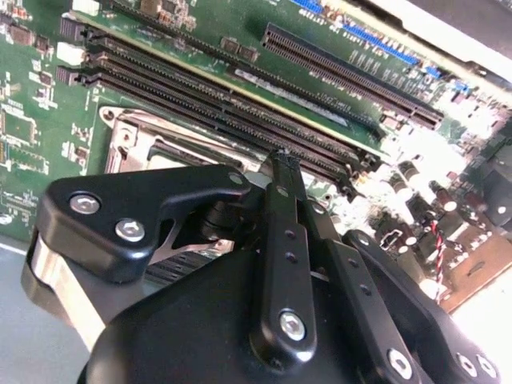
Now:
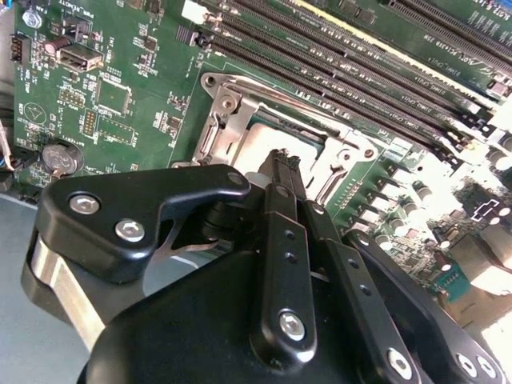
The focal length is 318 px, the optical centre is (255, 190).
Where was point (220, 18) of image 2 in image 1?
[105, 57]
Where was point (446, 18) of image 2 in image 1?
[319, 59]
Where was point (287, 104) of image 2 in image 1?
[184, 137]
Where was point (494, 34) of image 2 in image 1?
[376, 72]
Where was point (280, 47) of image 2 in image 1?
[168, 84]
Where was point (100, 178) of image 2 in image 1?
on the gripper
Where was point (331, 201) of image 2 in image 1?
hidden
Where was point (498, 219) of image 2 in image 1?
[406, 248]
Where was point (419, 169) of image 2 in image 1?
[327, 197]
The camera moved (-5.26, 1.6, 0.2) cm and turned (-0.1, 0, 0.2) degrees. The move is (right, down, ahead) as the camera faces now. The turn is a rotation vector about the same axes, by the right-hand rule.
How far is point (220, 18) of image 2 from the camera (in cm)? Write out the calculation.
Match in image 1: (105, 57)
Lens distortion: small
Without the rotation = (105, 57) rotated by (0.1, 0, -0.2) degrees = (104, 57)
Disparity in x = 104 - 220 = -116 px
Pixels from centre = 104 - 255 = -151 px
Depth = (focal length * move right - pixels from centre * move ahead) / disparity = (318 * (-5.26) - (-151) * 0.2) / (-116) = (-1672.68 - (-30.2)) / (-116) = -1642.48 / (-116) = 14.2 cm
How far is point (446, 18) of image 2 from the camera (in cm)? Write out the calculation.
Match in image 1: (319, 59)
Lens distortion: small
Without the rotation = (319, 59) rotated by (0.1, 0, -0.2) degrees = (319, 58)
Disparity in x = 319 - 446 = -127 px
Pixels from centre = 319 - 255 = 64 px
Depth = (focal length * move right - pixels from centre * move ahead) / disparity = (318 * (-5.26) - 64 * 0.2) / (-127) = (-1672.68 - 12.8) / (-127) = -1685.48 / (-127) = 13.3 cm
